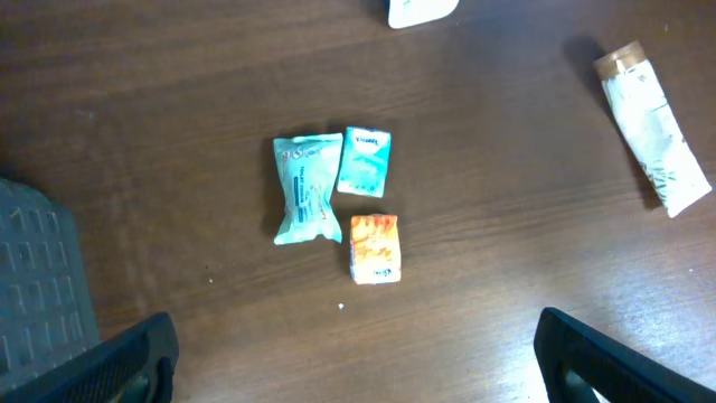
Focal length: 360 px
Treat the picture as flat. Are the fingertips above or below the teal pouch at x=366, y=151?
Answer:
Below
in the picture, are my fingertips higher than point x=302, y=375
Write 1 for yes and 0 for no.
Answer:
1
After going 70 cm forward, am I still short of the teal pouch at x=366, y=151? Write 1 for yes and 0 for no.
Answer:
0
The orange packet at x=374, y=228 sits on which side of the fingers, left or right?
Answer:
Right
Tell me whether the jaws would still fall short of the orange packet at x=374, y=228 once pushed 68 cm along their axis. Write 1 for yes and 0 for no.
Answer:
0
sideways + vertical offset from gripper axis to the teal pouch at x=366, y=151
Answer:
0.7 cm right and 5.8 cm down
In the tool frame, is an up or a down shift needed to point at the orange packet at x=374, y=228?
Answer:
Down
